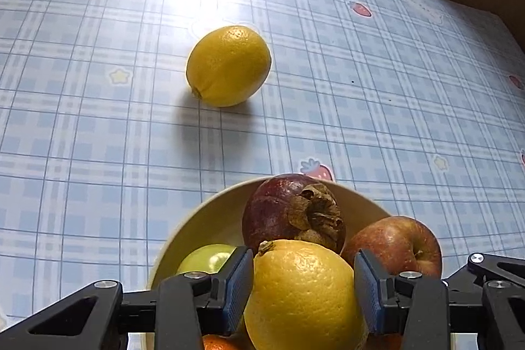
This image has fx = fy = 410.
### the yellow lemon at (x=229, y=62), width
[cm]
Close to 5.9 centimetres.

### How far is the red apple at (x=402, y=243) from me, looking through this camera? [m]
I'd estimate 0.208 metres.

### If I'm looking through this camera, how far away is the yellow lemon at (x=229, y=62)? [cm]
It's roughly 25.7 centimetres from the lens.

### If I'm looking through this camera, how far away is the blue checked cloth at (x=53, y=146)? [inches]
Somewhere near 8.1 inches.

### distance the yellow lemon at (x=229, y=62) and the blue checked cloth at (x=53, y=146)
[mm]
Approximately 123 millimetres.

